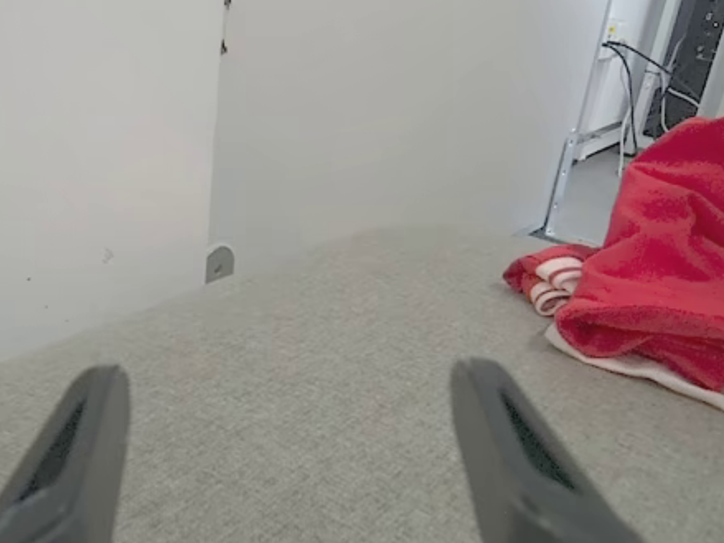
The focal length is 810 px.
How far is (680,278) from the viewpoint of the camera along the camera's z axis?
1.216ft

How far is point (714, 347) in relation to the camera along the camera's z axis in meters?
0.338

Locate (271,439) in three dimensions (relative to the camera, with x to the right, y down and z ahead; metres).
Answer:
(-0.030, 0.055, 0.266)

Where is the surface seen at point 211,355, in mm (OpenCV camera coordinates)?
(-58, 33, 312)

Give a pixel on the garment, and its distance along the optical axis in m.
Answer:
(696, 271), 0.368 m

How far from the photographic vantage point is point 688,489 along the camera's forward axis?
0.872ft

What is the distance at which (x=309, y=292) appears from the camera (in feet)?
1.220

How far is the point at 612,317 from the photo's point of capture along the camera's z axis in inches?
13.65

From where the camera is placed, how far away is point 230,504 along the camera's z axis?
23.6cm

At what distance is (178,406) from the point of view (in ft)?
0.914

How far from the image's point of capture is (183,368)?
0.301 metres

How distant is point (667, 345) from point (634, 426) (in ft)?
0.204
